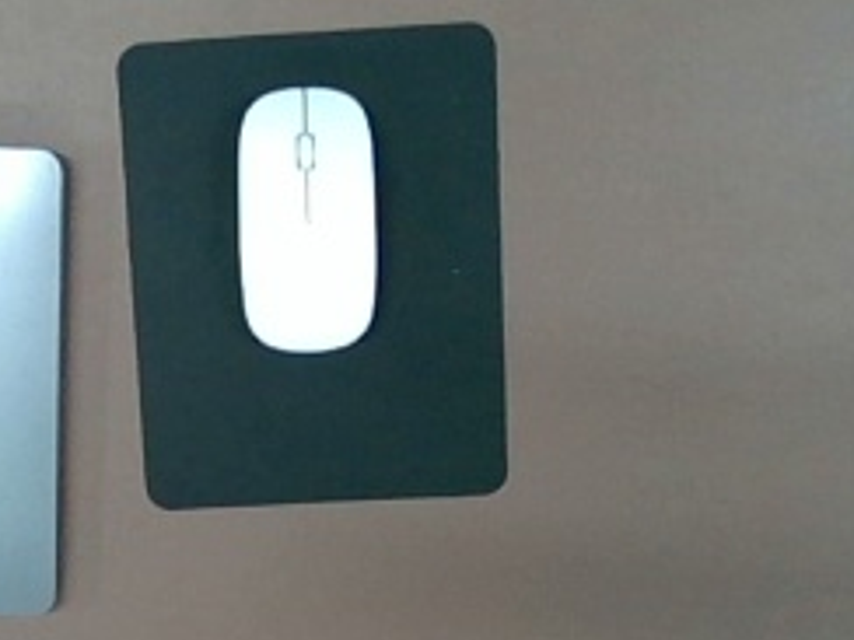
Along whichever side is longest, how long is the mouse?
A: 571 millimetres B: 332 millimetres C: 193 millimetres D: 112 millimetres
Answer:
D
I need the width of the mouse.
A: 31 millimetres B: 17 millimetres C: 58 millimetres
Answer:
C
